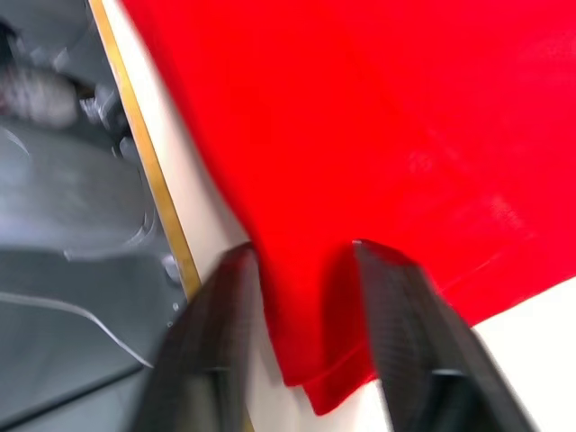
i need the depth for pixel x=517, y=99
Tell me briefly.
Measured from the camera, pixel x=517, y=99 is 115 mm away.
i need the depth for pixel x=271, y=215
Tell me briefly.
Measured from the camera, pixel x=271, y=215 is 103 mm away.
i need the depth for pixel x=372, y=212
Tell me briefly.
Measured from the camera, pixel x=372, y=212 is 106 mm away.
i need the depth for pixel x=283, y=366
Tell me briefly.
Measured from the camera, pixel x=283, y=366 is 98 mm away.
